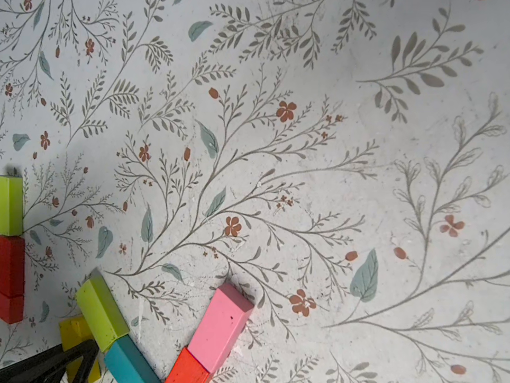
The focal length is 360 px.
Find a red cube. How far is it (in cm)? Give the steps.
Position in the image: (10, 243)
Edge pixels: (10, 237), (10, 296)
Size in the image = 296 - 237 = 59 px
Real size: about 6.3 cm
Distance = focal length * real size / size in the image = 360 * 6.3 / 59 = 38.4 cm
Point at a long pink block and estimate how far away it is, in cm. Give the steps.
Position in the image: (228, 311)
Edge pixels: (200, 363), (239, 293)
Size in the image = sqrt((239 - 200)^2 + (363 - 293)^2) = 80 px
Real size: about 6.4 cm
Distance = focal length * real size / size in the image = 360 * 6.4 / 80 = 28.8 cm
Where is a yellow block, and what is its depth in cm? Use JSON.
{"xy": [73, 327], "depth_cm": 34.5}
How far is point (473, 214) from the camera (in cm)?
20.2
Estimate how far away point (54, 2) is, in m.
0.349
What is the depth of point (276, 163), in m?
0.255
